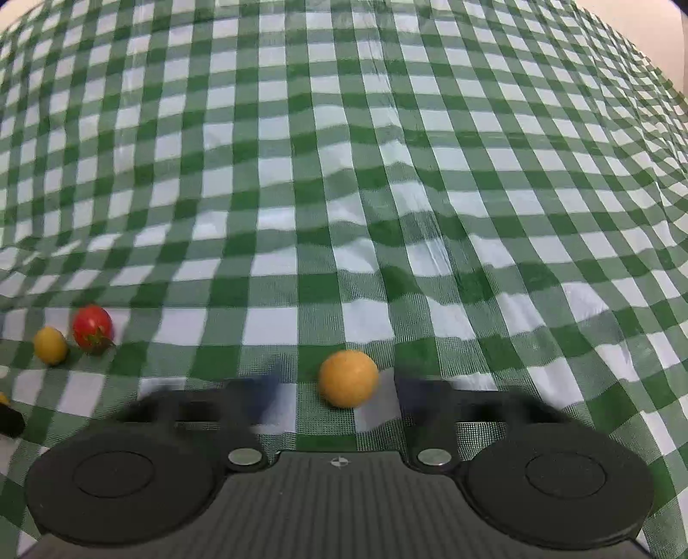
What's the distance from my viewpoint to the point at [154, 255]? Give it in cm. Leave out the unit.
24.2
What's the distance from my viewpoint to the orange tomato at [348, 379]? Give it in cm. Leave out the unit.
14.1
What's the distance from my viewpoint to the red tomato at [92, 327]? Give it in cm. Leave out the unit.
15.7
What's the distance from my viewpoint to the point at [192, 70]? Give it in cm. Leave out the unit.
29.4
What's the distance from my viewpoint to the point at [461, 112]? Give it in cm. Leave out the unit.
30.4
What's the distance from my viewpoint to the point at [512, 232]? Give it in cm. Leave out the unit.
24.0
